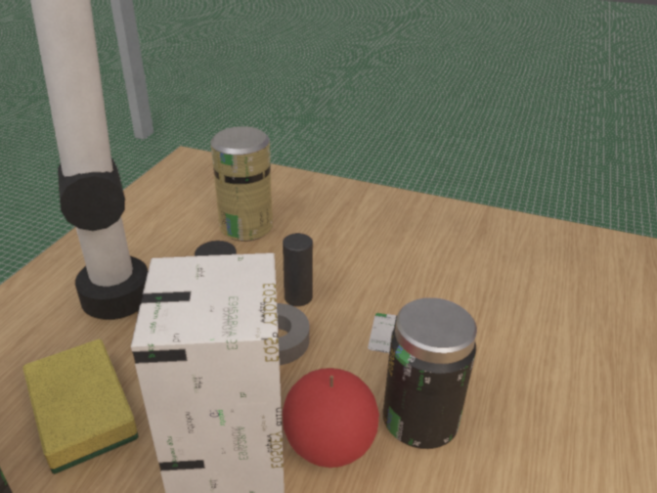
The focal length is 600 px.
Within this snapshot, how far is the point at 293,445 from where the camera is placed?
0.448 m

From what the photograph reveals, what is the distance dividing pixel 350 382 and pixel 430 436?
79 millimetres

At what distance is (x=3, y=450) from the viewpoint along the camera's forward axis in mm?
473

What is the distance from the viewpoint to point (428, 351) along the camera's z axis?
0.422m

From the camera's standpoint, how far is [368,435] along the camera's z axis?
443 mm

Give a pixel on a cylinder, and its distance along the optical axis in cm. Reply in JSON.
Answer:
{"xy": [297, 269], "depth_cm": 59.4}

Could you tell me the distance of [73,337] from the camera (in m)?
0.578

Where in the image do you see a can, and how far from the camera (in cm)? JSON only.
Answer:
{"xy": [242, 183], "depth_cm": 66.6}

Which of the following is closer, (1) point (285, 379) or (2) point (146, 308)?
(2) point (146, 308)

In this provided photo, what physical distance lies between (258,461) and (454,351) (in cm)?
15.3

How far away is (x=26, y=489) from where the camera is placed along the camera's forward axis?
1.463 ft

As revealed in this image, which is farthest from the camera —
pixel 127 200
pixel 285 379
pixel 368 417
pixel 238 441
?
pixel 127 200

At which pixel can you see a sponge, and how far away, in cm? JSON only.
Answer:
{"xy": [78, 405], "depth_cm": 47.9}

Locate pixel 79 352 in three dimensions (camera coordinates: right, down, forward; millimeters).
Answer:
(-222, 94, 526)

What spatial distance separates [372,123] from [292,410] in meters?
2.141

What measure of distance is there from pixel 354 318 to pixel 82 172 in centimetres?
29.3

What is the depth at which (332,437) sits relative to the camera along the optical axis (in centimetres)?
43.0

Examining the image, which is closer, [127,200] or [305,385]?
[305,385]

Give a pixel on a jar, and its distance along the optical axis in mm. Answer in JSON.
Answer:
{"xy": [428, 372], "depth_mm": 430}

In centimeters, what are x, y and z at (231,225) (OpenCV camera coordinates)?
(-11.4, -2.5, 70.1)

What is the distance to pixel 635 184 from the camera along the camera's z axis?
6.900ft
